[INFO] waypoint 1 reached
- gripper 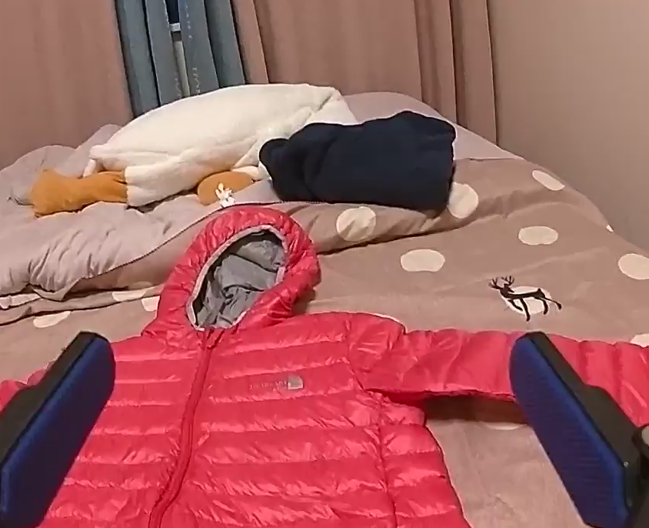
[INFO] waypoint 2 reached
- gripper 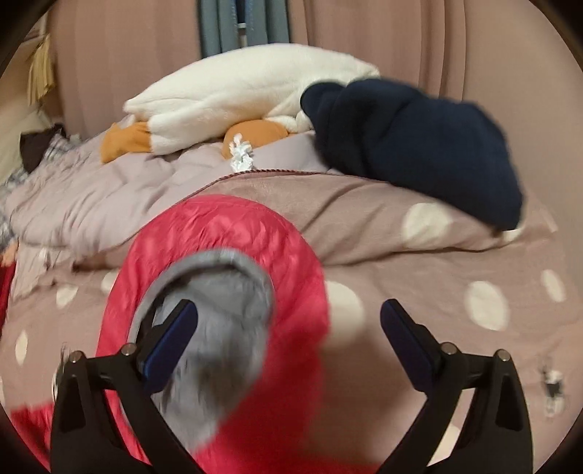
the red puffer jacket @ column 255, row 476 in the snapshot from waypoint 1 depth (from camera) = 354 millimetres
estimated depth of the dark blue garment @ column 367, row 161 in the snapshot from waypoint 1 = 746 millimetres
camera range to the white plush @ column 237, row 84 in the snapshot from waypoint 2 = 252 millimetres
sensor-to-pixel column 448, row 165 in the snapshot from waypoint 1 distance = 747 millimetres
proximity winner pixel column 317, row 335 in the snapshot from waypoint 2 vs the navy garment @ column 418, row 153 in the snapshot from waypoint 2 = pixel column 317, row 335 in the snapshot from waypoint 2
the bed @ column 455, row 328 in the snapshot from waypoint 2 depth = 155 millimetres
